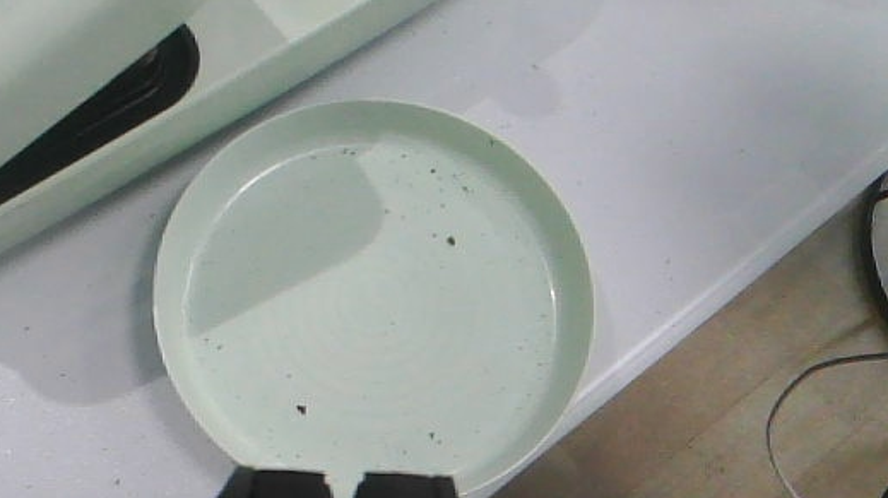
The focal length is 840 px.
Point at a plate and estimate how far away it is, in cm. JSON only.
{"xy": [372, 278], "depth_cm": 36.9}
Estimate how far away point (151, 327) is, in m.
0.361
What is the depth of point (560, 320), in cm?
36.4
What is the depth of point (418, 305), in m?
0.365
